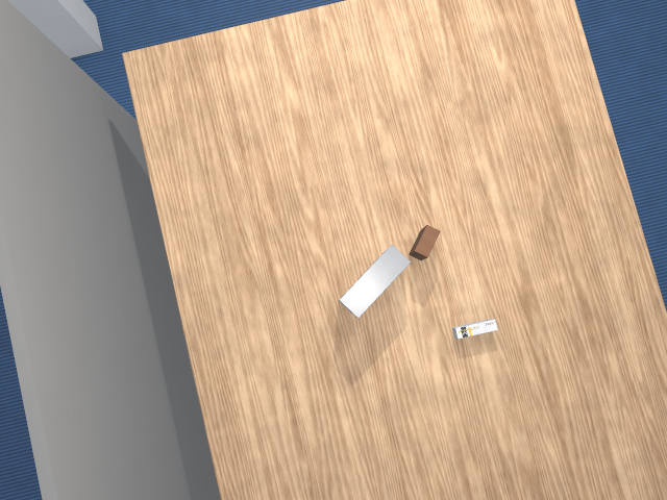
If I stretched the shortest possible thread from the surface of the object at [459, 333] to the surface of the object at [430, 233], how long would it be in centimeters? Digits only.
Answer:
15.1
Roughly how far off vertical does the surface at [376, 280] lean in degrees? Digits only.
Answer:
90
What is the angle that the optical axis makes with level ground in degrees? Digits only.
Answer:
85
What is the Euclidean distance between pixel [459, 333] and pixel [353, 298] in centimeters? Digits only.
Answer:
23.7
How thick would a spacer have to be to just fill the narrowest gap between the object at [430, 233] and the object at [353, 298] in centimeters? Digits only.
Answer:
2.3
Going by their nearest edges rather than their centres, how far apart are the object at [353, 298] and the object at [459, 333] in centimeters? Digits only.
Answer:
15.8
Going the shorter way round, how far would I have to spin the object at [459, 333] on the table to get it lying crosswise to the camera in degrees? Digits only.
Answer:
12
